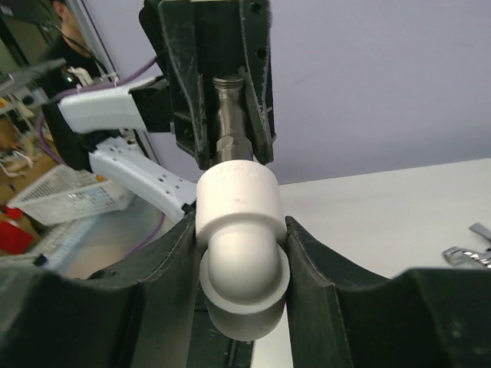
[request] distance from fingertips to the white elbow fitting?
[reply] 0.043 m.
